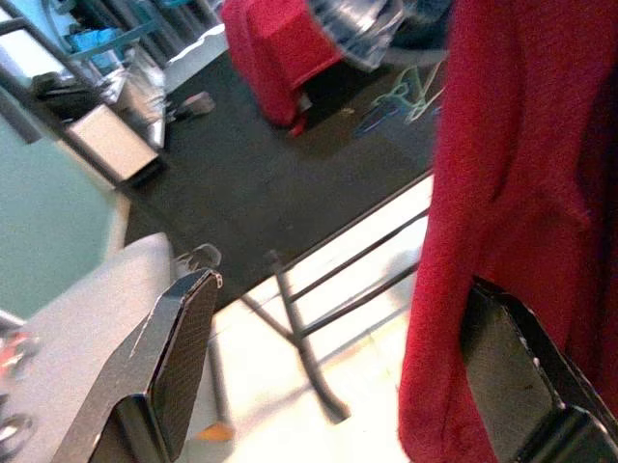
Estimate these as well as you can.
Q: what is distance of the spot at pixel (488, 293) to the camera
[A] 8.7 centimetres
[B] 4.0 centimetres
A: A
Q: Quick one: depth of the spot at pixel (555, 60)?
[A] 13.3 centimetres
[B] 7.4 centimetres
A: B
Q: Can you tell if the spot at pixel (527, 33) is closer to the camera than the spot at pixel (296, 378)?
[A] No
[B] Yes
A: B
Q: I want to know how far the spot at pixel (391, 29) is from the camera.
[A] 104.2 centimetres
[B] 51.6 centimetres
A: B
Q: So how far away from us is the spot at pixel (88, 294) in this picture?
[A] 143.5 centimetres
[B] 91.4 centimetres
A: B
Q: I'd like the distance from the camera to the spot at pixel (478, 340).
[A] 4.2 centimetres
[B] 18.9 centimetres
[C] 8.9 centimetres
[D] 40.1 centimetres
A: C
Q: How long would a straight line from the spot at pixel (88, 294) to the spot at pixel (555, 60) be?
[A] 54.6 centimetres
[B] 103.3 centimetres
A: B
